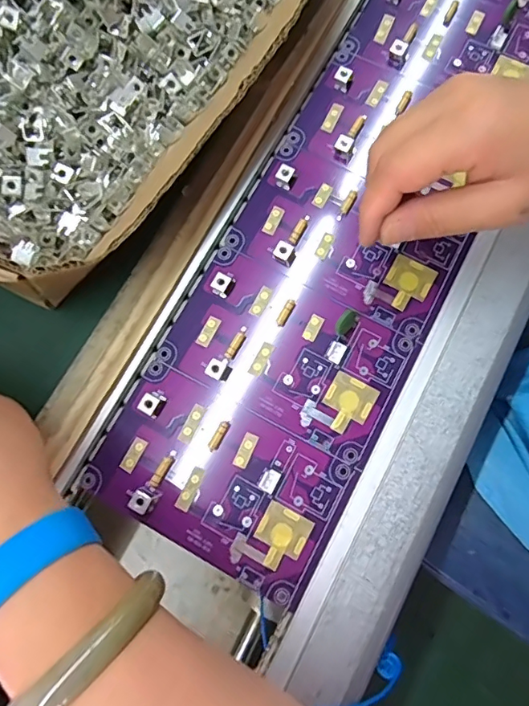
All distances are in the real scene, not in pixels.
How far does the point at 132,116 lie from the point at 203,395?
0.175m

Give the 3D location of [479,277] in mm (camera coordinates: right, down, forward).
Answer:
(131, -46, 282)

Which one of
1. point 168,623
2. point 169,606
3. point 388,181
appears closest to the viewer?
point 388,181

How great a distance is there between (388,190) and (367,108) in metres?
0.150

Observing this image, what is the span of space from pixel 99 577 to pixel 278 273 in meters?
0.185

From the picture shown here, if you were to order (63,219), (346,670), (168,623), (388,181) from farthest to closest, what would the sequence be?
(63,219) > (346,670) > (168,623) > (388,181)

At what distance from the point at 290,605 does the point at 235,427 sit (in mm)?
100

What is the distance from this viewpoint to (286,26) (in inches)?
10.83

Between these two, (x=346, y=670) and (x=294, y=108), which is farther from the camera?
(x=294, y=108)

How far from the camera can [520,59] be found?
0.309 m

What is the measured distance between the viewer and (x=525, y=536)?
0.393m

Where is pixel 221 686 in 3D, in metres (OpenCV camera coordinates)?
(-0.015, 0.132, 0.219)

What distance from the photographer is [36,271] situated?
0.254 meters

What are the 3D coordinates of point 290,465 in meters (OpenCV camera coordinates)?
(0.018, 0.064, 0.298)

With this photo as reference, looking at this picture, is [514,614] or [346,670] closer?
[346,670]

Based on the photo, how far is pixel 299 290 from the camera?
31.1 cm

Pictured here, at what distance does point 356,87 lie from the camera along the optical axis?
0.326 metres

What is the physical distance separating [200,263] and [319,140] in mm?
117

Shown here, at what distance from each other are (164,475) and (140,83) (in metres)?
0.238

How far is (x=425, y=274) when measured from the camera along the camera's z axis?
11.81 inches

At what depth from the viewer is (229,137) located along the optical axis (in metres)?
0.316

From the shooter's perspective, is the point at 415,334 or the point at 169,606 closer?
the point at 415,334

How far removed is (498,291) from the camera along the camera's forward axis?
279 millimetres
